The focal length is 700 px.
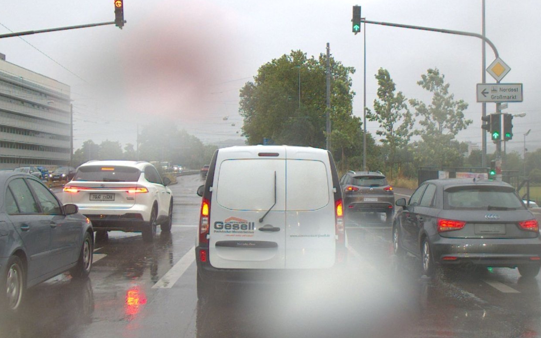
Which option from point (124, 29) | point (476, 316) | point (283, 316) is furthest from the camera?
point (124, 29)

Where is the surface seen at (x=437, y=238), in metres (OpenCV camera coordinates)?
(2.36, 0.93, 9.84)

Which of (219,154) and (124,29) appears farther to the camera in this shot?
(124,29)

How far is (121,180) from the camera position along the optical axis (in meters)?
14.3

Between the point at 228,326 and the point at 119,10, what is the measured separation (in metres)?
17.2

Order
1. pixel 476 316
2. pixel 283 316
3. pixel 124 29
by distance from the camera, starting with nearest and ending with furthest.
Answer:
1. pixel 283 316
2. pixel 476 316
3. pixel 124 29

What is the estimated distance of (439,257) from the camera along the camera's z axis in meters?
9.78

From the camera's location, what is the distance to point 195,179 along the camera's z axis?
7.64 m

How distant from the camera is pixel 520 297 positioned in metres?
9.46

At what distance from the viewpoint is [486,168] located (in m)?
29.2

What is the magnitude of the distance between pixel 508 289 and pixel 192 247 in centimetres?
450

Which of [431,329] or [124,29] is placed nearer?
[431,329]

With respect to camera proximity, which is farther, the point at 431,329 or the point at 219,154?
the point at 431,329

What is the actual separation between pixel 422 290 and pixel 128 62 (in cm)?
774

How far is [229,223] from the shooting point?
24.9ft

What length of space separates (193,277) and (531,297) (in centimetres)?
471

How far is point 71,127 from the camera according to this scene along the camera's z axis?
14.1m

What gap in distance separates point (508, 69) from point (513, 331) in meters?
15.0

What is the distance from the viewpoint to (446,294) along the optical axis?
31.7 feet

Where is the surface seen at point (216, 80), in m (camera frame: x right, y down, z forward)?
(-0.58, -0.92, 7.62)

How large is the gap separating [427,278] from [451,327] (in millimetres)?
729

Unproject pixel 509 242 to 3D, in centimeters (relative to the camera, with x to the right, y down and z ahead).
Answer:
(333, 98, 968)

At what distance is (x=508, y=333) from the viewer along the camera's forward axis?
9.61m
